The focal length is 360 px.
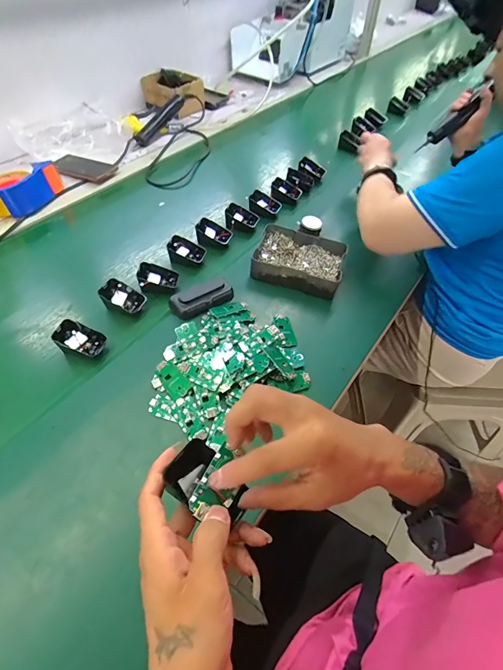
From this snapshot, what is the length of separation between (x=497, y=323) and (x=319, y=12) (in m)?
1.37

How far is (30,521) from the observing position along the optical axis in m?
0.40

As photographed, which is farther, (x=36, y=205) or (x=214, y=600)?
(x=36, y=205)

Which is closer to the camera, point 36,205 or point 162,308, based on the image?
point 162,308

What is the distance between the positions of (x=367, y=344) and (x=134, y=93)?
1266 mm

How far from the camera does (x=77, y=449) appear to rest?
1.497 feet

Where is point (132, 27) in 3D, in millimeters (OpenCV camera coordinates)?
(-390, -1011, 1196)

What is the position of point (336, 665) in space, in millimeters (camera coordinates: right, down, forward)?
(96, 373, 410)

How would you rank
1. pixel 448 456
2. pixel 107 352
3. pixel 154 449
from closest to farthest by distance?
pixel 448 456
pixel 154 449
pixel 107 352

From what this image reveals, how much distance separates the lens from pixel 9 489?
423 millimetres

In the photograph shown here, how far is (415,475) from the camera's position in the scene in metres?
0.31

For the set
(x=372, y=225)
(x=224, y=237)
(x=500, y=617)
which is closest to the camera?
(x=500, y=617)

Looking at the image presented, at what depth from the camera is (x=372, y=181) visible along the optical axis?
0.72 m

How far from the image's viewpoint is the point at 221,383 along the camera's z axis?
50.7cm

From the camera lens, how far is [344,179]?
3.091ft

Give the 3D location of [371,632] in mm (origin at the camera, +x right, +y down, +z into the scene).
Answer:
(137, 342, 419)

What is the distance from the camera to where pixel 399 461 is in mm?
308

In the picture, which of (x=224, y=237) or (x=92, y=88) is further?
(x=92, y=88)

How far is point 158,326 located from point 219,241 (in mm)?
244

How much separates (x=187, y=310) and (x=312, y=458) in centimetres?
39.3

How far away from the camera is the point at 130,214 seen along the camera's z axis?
2.792 ft

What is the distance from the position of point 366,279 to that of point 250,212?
0.940 ft

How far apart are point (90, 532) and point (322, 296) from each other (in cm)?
48.7
